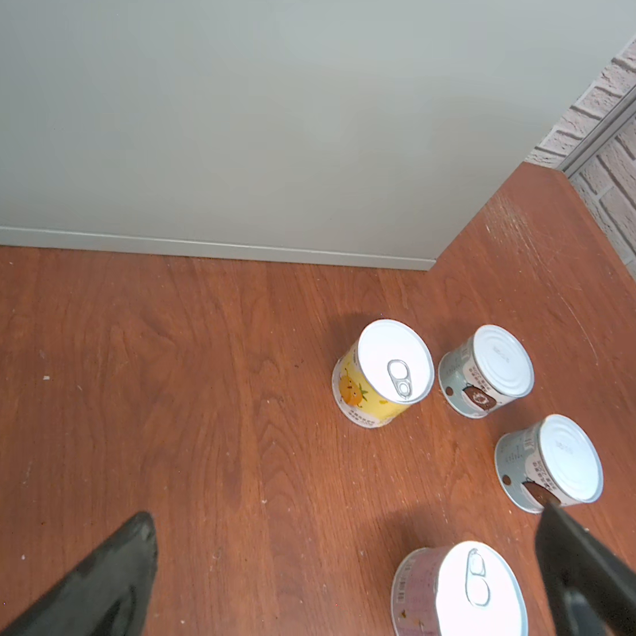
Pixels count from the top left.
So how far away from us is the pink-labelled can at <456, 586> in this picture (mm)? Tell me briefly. It's roughly 264 mm from the lens.
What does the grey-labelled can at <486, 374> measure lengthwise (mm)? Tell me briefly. Estimated 96 mm.
